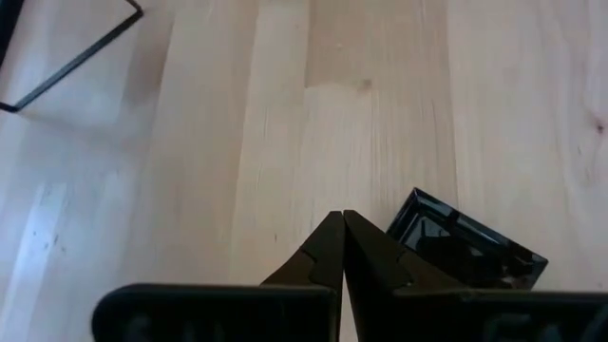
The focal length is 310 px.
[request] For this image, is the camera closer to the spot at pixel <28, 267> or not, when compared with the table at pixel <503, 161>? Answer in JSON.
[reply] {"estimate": false}
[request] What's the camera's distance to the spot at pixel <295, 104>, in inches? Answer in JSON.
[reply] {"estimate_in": 8.6}
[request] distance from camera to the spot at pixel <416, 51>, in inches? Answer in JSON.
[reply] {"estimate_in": 7.6}
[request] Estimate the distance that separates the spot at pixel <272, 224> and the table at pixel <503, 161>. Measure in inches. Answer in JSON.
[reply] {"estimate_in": 5.4}
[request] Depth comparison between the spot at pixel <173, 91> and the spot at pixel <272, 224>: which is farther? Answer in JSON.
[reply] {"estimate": "spot at pixel <173, 91>"}
